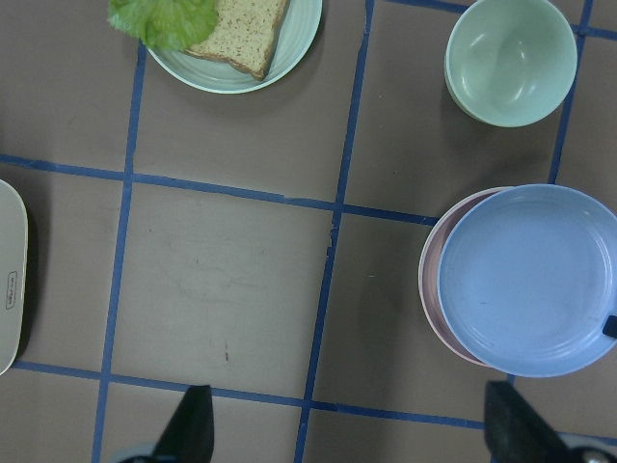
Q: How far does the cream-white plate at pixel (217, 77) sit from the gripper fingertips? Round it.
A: 0.42 m
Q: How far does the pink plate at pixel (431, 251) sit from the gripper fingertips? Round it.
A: 0.37 m
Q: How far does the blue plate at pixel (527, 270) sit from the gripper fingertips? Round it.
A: 0.38 m
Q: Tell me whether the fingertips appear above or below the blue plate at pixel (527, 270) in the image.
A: below
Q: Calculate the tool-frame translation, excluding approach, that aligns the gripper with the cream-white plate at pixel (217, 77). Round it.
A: left: 0.12 m, up: 0.19 m
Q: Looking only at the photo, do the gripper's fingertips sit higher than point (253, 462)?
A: yes
